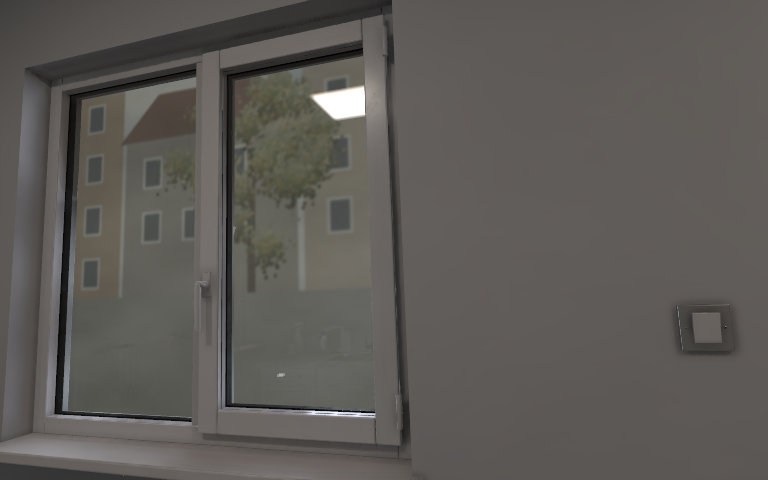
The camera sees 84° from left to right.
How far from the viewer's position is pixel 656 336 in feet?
2.713

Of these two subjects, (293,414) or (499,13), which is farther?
(293,414)

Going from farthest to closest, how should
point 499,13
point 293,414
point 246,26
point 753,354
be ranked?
point 246,26 → point 293,414 → point 499,13 → point 753,354

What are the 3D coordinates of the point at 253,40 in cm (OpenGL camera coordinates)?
(-38.6, 59.0, -125.9)

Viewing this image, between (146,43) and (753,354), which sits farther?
(146,43)

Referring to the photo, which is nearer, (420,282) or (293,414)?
(420,282)

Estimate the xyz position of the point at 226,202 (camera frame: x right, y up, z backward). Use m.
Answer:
(-0.460, 0.110, -1.244)

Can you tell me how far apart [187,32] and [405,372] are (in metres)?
1.135

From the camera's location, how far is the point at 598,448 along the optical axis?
32.87 inches

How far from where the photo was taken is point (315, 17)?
46.93 inches

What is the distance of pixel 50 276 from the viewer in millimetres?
1384

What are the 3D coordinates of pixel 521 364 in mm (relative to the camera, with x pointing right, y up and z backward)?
(287, -260, -889)

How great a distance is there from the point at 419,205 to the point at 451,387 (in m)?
0.409

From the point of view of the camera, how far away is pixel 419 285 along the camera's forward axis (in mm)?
964

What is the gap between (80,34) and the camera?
133.8cm

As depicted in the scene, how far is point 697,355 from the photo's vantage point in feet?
2.643

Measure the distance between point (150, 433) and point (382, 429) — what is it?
703 millimetres

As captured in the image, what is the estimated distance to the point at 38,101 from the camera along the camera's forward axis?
1428mm

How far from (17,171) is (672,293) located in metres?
1.833

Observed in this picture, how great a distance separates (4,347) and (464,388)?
54.29 inches

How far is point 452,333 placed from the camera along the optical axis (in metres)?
0.933

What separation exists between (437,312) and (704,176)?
0.593 metres

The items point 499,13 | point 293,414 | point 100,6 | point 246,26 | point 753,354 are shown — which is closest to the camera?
point 753,354
